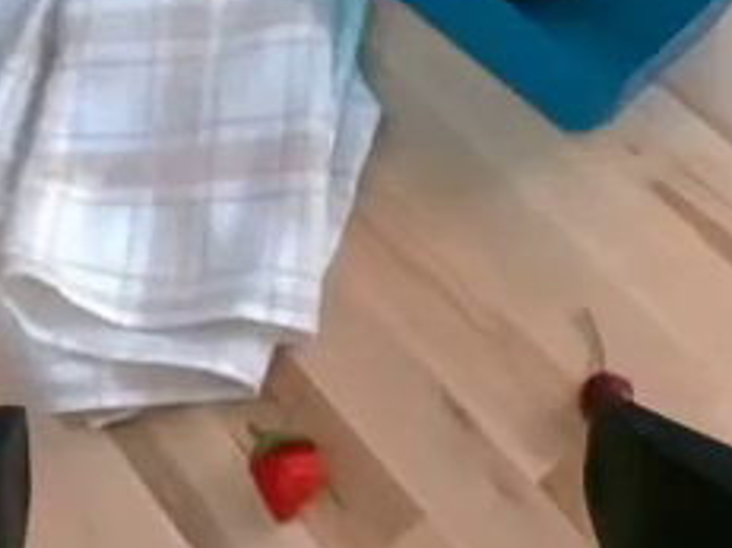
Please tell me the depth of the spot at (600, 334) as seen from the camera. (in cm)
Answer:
approximately 47.6 cm
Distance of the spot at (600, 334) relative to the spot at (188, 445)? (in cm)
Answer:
approximately 19.1 cm
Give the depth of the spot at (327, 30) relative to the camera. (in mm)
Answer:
approximately 502 mm
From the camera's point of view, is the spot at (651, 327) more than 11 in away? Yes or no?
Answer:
yes
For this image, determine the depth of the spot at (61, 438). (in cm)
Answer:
approximately 46.3 cm
